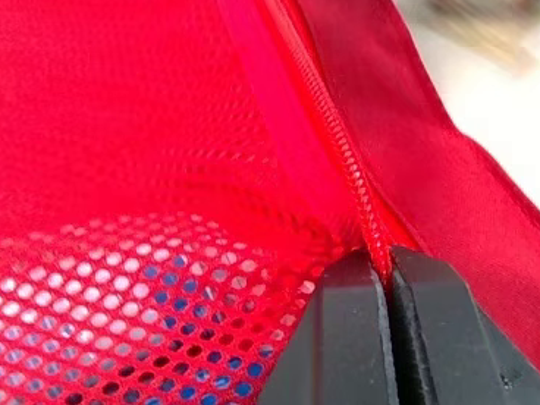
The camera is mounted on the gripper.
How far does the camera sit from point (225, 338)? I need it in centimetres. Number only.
10.5

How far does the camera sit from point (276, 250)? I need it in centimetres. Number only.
11.3

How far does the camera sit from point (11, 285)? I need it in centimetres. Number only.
12.3

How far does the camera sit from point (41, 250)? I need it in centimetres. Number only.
12.8

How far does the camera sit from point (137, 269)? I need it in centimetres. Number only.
11.9

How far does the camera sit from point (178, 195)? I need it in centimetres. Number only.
12.8

